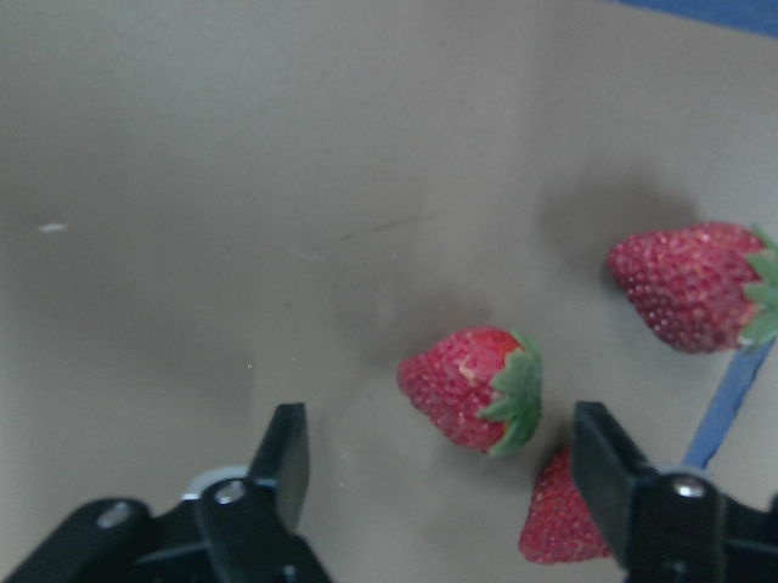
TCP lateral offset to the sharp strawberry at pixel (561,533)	3.2cm right
